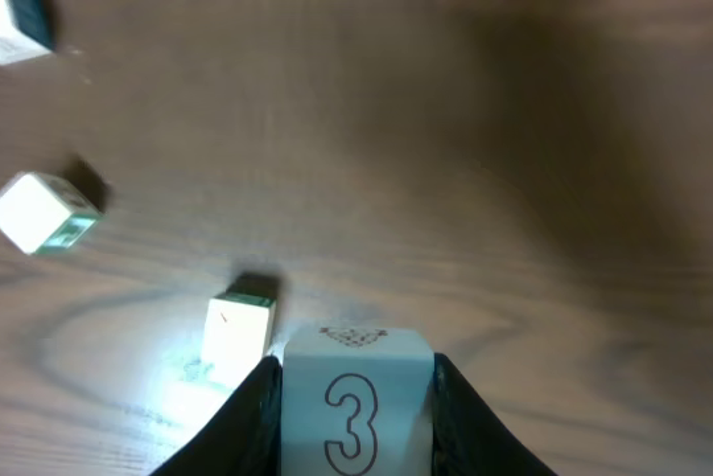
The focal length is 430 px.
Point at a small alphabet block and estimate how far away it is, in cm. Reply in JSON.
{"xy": [357, 377], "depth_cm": 8.1}
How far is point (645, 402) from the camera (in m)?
0.251
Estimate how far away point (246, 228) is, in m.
0.244
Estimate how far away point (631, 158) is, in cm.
25.2
